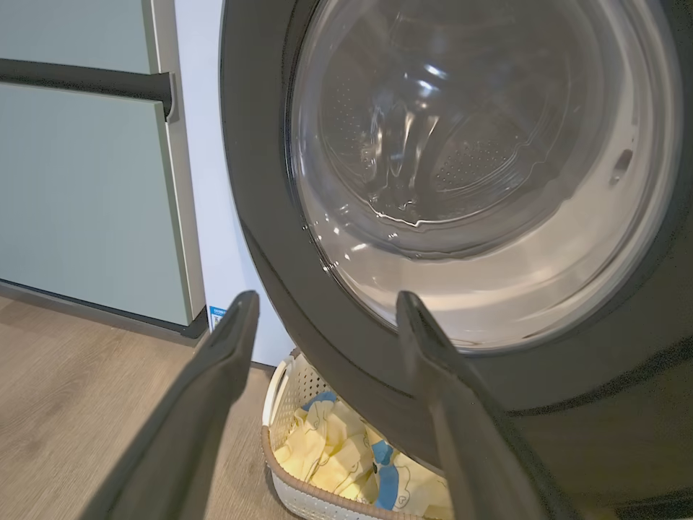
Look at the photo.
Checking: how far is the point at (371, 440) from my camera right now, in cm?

About 48.0 cm from the camera.

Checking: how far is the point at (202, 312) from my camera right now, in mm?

I'd say 636 mm.

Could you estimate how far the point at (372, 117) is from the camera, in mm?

Depth: 390 mm.

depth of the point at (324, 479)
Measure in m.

Roughly 0.478 m.

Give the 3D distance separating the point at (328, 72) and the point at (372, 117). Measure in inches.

Just about 2.6 in.

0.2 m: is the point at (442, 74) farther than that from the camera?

Yes.

